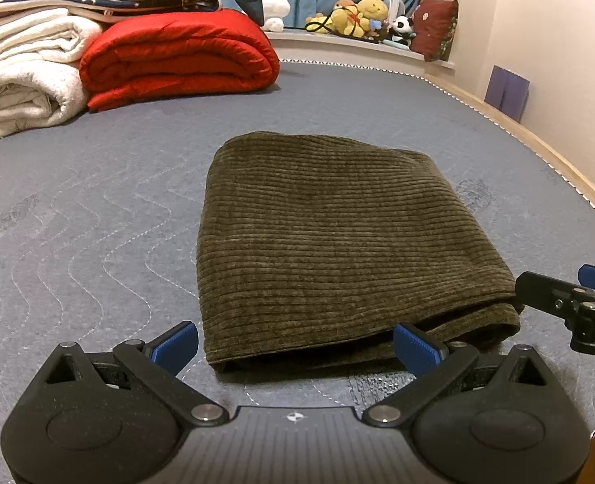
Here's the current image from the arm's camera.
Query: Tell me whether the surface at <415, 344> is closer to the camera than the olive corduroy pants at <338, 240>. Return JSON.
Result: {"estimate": true}
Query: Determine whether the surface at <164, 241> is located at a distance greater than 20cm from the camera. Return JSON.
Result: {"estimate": true}
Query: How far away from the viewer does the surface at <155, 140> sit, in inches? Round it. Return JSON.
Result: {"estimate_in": 21}
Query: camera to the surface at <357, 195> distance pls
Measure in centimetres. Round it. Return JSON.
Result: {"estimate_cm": 30}
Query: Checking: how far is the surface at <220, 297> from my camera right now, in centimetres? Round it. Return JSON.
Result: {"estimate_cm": 21}
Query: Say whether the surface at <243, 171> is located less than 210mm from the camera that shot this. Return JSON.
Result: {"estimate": false}
